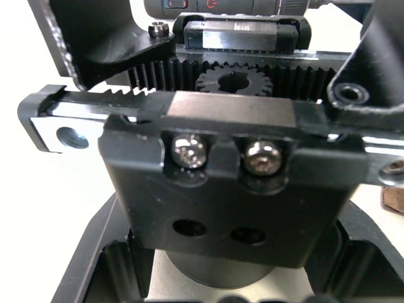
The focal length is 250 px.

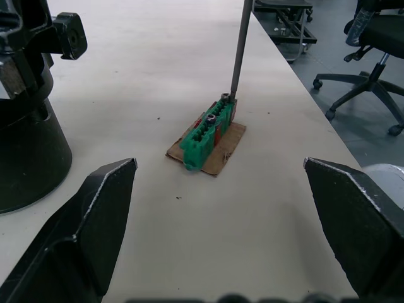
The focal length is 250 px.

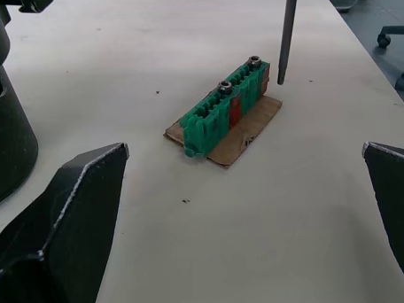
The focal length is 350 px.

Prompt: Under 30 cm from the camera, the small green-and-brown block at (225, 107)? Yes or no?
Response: yes

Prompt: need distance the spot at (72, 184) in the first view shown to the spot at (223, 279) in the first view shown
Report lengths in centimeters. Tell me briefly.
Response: They're about 7.5 cm apart.

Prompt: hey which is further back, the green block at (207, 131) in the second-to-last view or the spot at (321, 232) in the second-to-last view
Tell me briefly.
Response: The green block at (207, 131) in the second-to-last view is farther.

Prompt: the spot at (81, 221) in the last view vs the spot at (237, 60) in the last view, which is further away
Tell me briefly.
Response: the spot at (237, 60) in the last view

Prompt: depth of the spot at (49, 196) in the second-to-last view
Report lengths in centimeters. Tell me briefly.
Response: The spot at (49, 196) in the second-to-last view sits about 10.4 cm away.

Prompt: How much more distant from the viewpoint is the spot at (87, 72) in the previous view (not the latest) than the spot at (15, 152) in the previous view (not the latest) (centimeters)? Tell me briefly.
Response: 10.0 cm, approximately.

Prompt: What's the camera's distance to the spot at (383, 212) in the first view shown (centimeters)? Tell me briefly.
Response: That's 10.2 cm.

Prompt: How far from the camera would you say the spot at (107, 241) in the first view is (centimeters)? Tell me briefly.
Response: The spot at (107, 241) in the first view sits about 6.1 cm away.

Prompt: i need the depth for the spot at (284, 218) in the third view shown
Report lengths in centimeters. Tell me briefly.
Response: Close to 10.3 cm.

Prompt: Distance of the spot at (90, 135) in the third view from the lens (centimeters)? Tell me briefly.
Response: That's 13.0 cm.

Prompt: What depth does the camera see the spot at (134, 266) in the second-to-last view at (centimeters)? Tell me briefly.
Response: The spot at (134, 266) in the second-to-last view sits about 8.5 cm away.

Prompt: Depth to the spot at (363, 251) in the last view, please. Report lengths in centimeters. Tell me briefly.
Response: It's about 9.4 cm away.

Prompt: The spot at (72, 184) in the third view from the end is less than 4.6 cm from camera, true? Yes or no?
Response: no

